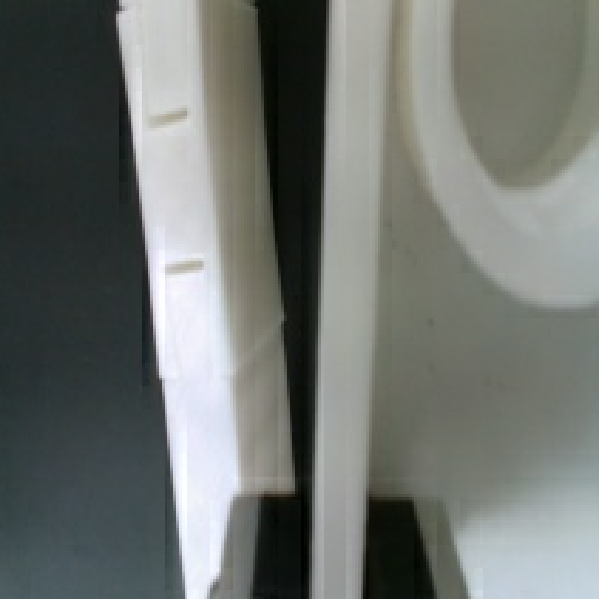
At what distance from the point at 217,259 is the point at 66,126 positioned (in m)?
0.080

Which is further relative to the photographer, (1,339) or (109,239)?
(1,339)

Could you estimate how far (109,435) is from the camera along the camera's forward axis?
16.1 cm

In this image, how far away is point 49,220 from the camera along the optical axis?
6.23 inches

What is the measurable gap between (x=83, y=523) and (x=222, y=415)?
9.7 cm

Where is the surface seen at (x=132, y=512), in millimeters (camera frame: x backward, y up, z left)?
(-162, -43, 60)

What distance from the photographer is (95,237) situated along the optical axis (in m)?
0.152

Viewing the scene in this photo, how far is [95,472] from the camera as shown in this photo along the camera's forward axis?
16.6cm

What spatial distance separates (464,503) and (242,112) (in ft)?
0.236

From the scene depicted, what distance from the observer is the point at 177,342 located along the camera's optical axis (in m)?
0.108

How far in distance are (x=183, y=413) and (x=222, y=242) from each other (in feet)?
0.085

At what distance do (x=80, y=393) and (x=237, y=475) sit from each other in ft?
0.282

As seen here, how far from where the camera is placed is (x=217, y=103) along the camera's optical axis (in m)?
0.103

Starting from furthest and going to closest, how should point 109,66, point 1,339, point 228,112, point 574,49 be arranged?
point 1,339, point 109,66, point 228,112, point 574,49

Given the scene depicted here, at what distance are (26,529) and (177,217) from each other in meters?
0.132

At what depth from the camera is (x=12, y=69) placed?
156 millimetres

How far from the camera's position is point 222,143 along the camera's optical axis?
0.342 feet

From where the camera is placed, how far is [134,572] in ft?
0.543

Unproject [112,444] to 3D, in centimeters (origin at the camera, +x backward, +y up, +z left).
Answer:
(-16.1, -2.9, 6.7)

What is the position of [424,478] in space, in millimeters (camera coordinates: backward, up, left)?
(-84, -19, -24)

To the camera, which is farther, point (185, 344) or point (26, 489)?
point (26, 489)

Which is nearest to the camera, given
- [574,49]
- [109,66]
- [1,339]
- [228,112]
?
[574,49]

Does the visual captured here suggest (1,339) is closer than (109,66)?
No
